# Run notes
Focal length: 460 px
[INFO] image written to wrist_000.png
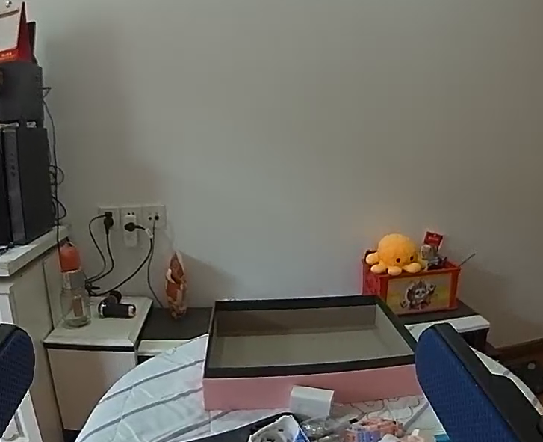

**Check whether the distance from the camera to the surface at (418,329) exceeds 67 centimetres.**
yes

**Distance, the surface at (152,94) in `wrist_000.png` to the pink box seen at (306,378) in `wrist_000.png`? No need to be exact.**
128 centimetres

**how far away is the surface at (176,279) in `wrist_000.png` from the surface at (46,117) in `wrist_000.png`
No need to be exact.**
75 centimetres

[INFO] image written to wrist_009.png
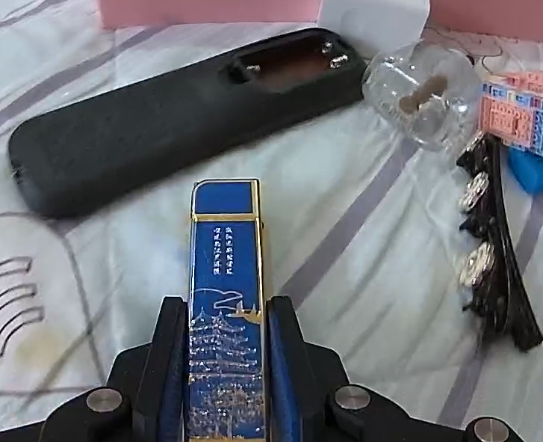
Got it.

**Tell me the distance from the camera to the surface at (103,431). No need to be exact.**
7 centimetres

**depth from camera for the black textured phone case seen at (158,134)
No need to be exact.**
15 centimetres

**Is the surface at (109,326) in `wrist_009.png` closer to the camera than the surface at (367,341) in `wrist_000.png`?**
yes

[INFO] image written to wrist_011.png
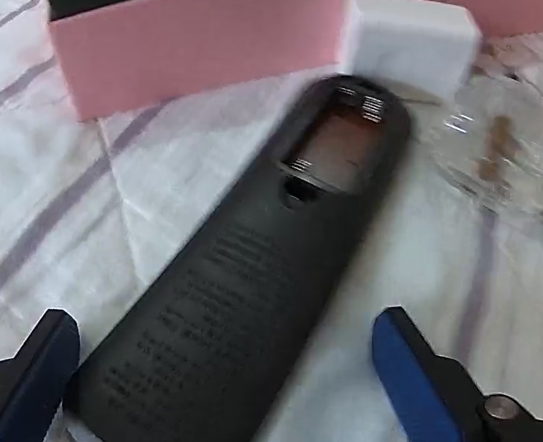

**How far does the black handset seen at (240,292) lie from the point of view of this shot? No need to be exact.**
11 centimetres

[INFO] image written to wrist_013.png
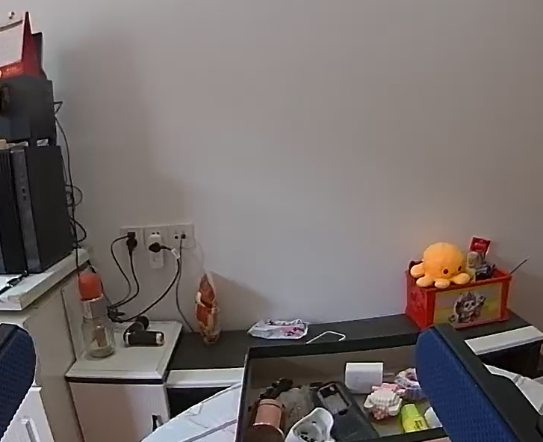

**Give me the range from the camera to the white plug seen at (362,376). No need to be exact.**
57 centimetres

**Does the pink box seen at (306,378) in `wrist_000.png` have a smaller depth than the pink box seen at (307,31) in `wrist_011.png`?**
no

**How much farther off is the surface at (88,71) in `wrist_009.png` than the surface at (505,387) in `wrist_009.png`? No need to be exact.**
6 centimetres

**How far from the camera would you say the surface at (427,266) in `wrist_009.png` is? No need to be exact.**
14 centimetres

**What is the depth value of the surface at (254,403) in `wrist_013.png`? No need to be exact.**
54 centimetres

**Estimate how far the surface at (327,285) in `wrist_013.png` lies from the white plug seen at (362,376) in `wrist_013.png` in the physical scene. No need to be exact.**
101 centimetres

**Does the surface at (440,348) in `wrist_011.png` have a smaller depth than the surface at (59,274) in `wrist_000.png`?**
yes

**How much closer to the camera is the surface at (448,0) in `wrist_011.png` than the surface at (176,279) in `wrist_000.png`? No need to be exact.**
136 centimetres

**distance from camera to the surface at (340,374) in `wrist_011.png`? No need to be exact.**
11 centimetres

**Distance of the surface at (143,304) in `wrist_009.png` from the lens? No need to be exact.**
12 centimetres

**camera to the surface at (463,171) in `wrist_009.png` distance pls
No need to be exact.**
17 centimetres

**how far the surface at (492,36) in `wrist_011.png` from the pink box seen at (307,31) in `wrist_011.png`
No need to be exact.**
11 centimetres

